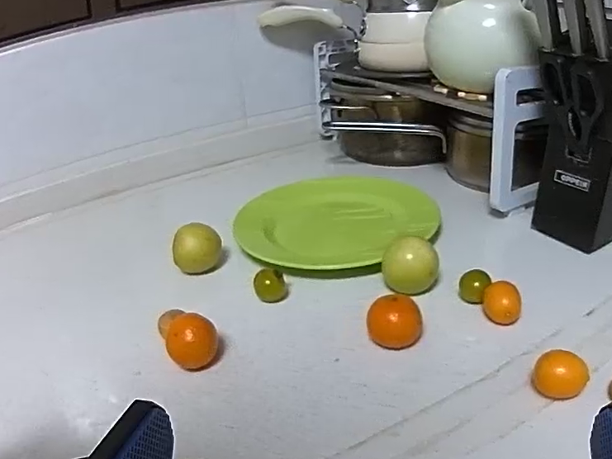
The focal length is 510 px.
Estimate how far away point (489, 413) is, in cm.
31.4
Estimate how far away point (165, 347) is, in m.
0.350
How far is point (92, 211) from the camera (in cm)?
61.8
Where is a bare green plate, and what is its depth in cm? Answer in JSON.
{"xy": [336, 225], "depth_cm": 54.7}
